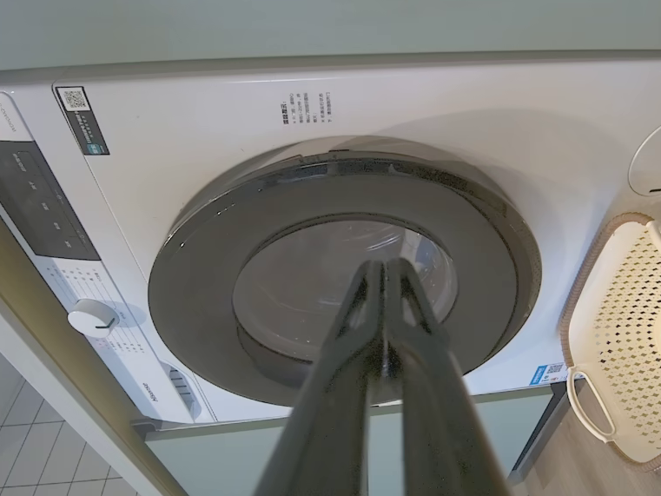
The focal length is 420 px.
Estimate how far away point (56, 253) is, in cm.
43.0
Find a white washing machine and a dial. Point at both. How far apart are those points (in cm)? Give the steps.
White washing machine: at (200, 184), depth ≈ 39.8 cm
Dial: at (91, 316), depth ≈ 48.2 cm
Gap in the image plane ≈ 22.0 cm
Depth gap = 48.2 − 39.8 = 8.4 cm
Distance = √(gap in the image plane² + depth gap²) = √(22.0² + 8.4²) = 23.5 cm
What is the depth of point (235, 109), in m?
0.358
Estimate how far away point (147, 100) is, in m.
0.338
